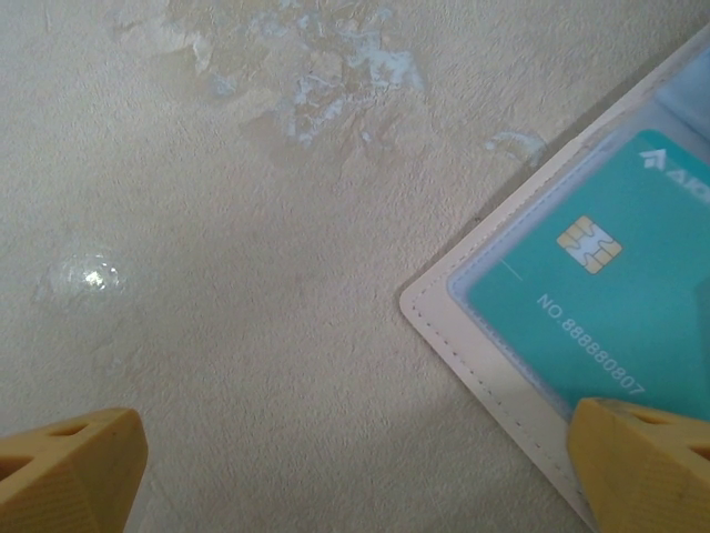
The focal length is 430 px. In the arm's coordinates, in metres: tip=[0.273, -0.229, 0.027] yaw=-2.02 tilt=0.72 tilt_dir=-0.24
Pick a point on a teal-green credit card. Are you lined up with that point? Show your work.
Teal-green credit card: at (605, 293)
Where the gripper would land, going straight down: (363, 416)
Gap right in the picture ~ 0.055 m
Gap up in the picture ~ 0.028 m
Picture right, in the arm's axes = (cos(yaw), sin(yaw)) = (cos(-2.02), sin(-2.02)) = (-0.434, -0.901)
Picture up, in the arm's axes = (-sin(yaw), cos(yaw)) = (0.901, -0.434)
Move = gap right * picture right + gap up * picture up = 0.055 * (-0.434, -0.901) + 0.028 * (0.901, -0.434) = (0.001, -0.062) m
Target = tip + move = (0.273, -0.229) + (0.001, -0.062) = (0.274, -0.291) m
Distance to move = sqrt(0.001**2 + (-0.062)**2) = 0.062 m
Lined up (within 0.02 m)? 0.062 >= 0.02, so no
